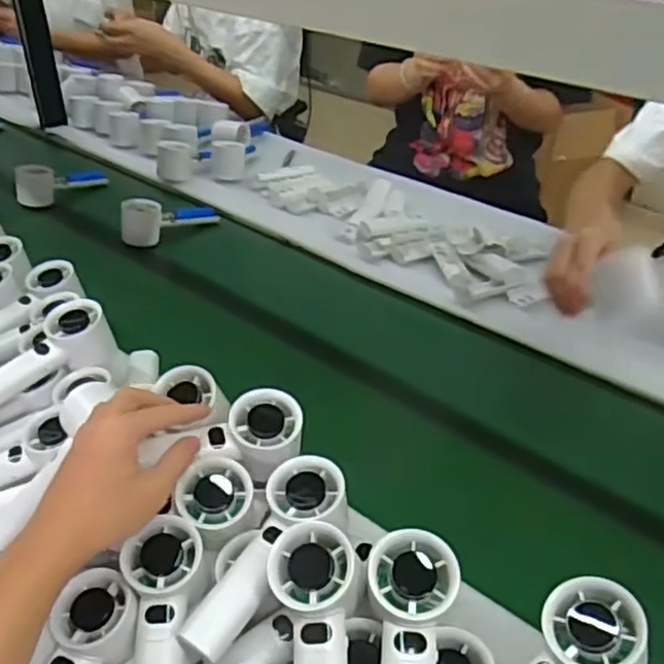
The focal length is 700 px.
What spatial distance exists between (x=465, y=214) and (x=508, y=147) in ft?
1.791

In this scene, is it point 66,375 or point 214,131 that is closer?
point 66,375

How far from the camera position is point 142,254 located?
105.6cm

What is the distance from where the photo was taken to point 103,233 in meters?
1.101

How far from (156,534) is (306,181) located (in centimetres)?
78.5

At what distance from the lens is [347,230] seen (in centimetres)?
103.7

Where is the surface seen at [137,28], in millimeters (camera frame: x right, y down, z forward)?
(-444, -689, 1617)

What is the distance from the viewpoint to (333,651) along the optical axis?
0.422 metres

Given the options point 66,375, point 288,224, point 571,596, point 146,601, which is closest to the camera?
point 571,596

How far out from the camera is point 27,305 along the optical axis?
0.814 m

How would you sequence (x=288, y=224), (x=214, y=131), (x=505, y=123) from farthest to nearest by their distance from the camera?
(x=505, y=123) > (x=214, y=131) > (x=288, y=224)

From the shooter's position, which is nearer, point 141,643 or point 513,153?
point 141,643

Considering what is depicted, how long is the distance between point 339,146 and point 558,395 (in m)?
1.248

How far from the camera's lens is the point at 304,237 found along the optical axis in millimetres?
1049

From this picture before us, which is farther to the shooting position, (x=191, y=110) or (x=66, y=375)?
(x=191, y=110)

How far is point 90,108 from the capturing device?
1380 mm

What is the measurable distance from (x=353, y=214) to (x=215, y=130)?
0.375 m

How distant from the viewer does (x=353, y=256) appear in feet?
3.270

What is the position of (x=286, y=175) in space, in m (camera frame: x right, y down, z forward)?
(-0.077, -0.263, 1.190)

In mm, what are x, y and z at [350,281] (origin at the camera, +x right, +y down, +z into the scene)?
(26, -71, 990)

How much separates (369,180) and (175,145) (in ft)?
1.110

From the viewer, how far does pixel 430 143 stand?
1.577 m

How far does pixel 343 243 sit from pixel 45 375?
48.5cm
